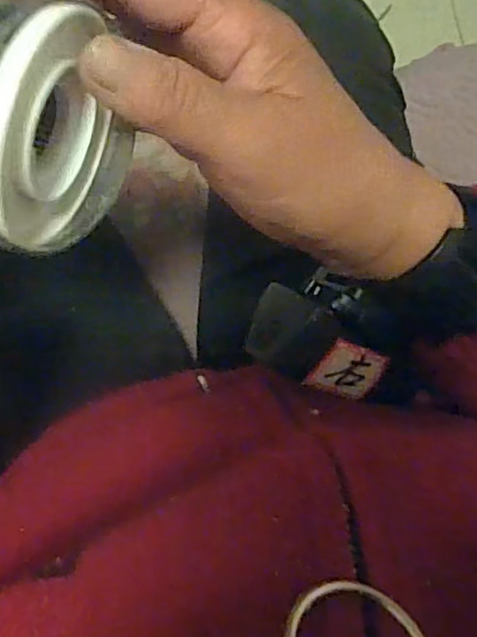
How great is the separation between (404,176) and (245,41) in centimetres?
6.5

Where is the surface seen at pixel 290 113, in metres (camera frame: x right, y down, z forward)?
(0.014, -0.057, 0.157)

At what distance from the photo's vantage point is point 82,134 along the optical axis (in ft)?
0.576

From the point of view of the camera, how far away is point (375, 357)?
0.231m

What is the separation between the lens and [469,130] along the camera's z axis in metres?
0.517

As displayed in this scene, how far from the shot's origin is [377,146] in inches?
7.06

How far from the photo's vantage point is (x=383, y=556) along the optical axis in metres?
0.237

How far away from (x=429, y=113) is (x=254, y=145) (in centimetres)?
41.9

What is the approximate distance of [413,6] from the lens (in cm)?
113.8

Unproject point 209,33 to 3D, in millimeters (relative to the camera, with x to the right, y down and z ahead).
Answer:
(-8, -83, 161)

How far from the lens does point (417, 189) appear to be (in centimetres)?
18.8

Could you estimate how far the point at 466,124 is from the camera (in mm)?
516

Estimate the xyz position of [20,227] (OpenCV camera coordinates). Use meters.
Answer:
(-0.062, -0.026, 0.157)

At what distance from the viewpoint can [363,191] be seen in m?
0.177

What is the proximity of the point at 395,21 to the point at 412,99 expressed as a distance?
0.756 meters
